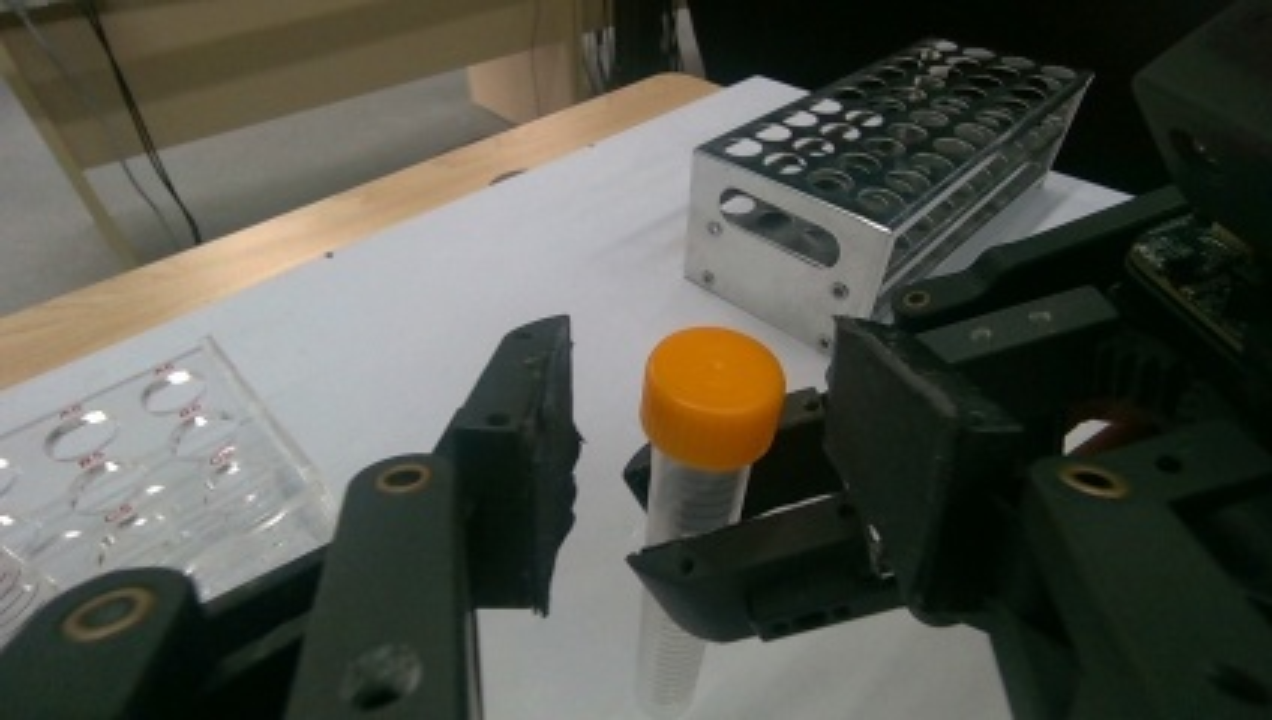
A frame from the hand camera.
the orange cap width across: 1.9 cm
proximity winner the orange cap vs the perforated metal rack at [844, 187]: the orange cap
